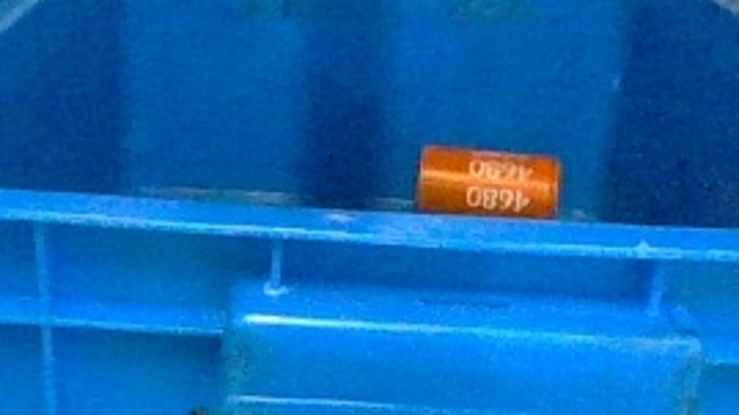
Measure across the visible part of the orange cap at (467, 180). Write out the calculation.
Physical size ≈ 7.7 cm
Edges: (418, 178), (558, 186)
Apparent size = √((558 − 418)² + (186 − 178)²) = 140 px
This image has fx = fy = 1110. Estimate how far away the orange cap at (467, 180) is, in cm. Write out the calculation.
Distance from the camera = focal length × physical size / apparent size = 1110 × 7.7 / 140 = 61.0 cm
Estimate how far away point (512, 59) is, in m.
0.638
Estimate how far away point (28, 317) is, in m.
0.253
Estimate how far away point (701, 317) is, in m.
0.249
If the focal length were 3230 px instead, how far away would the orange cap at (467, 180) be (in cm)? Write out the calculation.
Distance from the camera = focal length × physical size / apparent size = 3230 × 7.7 / 140 = 177.7 cm
